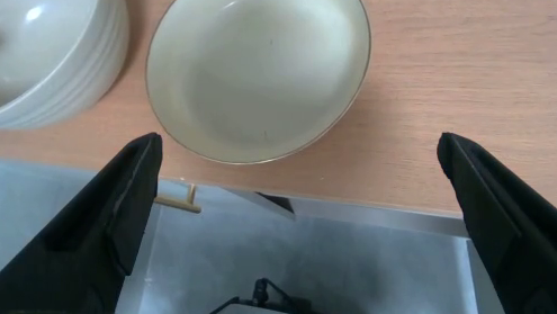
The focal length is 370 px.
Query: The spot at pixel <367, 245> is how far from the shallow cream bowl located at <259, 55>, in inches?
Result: 28.8 in
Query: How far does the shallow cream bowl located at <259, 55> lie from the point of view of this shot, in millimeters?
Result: 266 mm
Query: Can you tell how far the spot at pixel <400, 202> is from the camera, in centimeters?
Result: 21.5 cm
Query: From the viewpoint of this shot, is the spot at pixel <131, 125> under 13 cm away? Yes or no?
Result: no
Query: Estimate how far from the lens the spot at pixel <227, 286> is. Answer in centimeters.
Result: 98.3 cm
